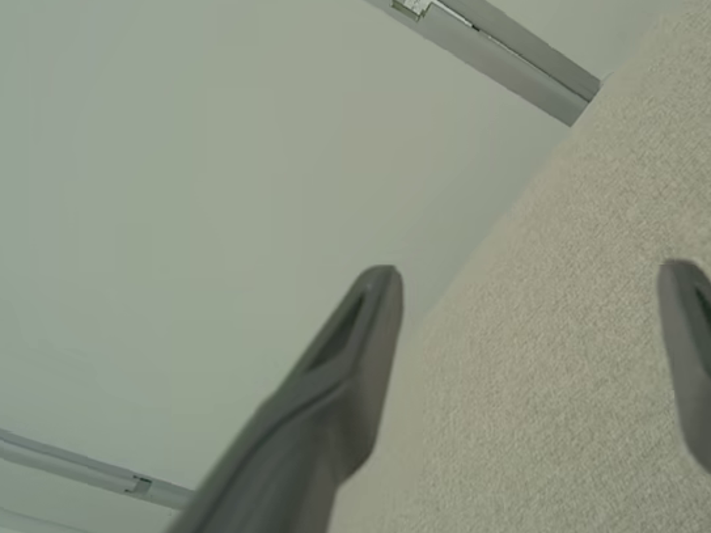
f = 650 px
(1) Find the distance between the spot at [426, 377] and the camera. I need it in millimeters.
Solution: 460 mm, roughly.
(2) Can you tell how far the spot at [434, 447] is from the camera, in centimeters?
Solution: About 39.2 cm from the camera.
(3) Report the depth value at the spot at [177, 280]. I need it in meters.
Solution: 0.953 m from the camera.
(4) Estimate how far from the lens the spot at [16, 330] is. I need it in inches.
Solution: Looks like 41.1 in.
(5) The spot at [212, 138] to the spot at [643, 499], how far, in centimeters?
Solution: 70.0 cm
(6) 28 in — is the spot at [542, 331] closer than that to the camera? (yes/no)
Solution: yes
